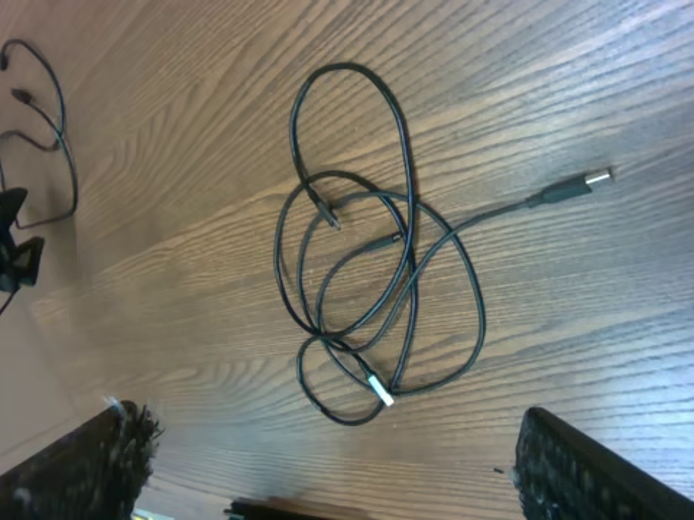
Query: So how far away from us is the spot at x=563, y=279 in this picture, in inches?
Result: 12
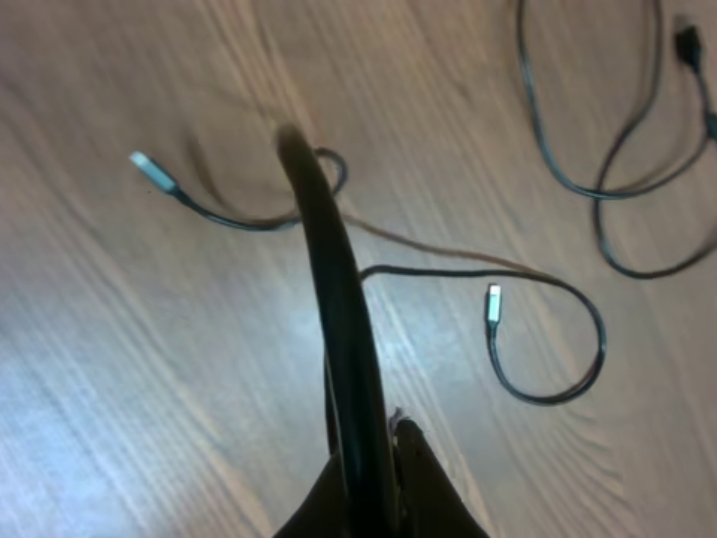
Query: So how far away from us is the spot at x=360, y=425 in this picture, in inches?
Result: 3
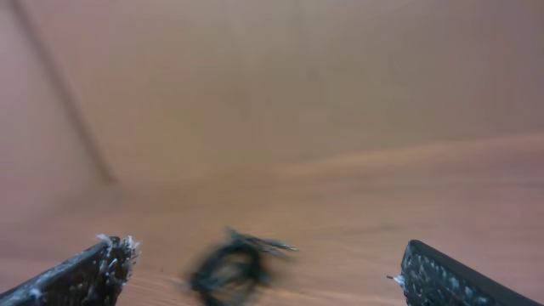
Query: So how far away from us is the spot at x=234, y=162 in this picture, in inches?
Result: 30
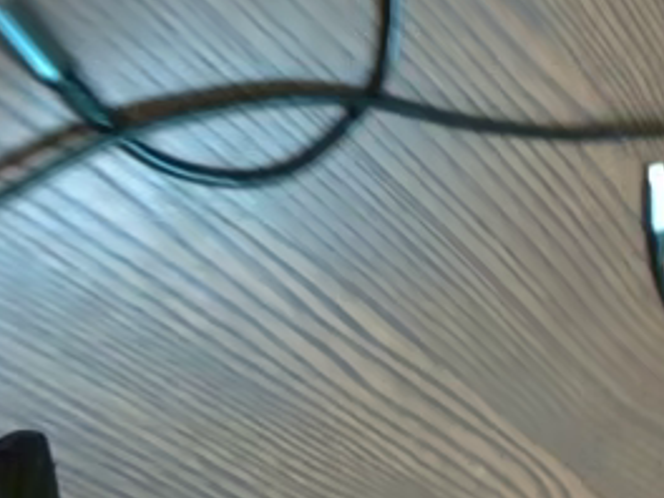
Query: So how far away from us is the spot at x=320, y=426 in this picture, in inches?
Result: 12
